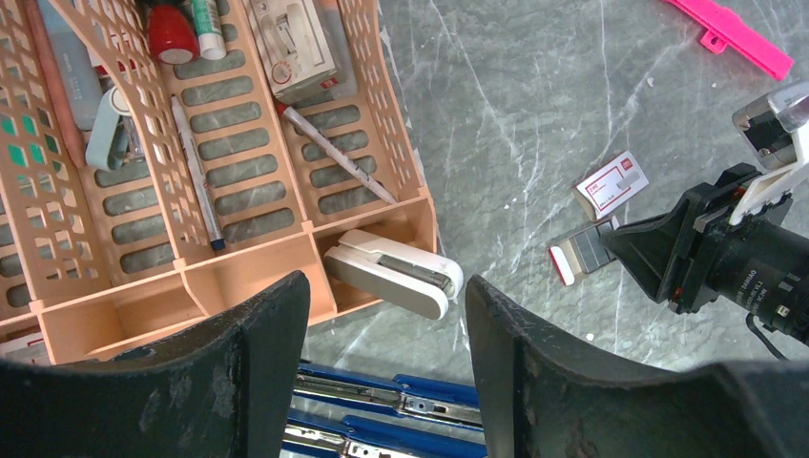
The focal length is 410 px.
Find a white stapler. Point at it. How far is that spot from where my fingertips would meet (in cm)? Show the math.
Where the fingertips would meet: at (386, 280), depth ~ 14.9 cm
White stapler: at (411, 277), depth ~ 28.7 cm
Forward = object depth - fingertip depth = 28.7 - 14.9 = 13.8 cm
Right of the fingertips ~ 1.2 cm
Down from the fingertips ~ 1.4 cm
Total distance = sqrt(forward**2 + right**2 + down**2) = sqrt(13.8**2 + 1.2**2 + 1.4**2) = 13.9 cm
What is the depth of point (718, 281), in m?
0.276
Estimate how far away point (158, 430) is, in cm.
5.8
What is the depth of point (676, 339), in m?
0.398
